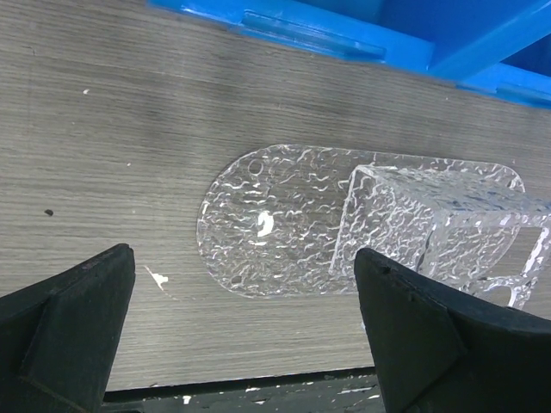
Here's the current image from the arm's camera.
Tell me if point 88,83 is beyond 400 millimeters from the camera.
no

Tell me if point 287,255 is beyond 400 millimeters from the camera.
no

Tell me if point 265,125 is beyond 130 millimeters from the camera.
yes

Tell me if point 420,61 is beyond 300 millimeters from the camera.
no

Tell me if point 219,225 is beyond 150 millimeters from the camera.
yes

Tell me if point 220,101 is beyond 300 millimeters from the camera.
no

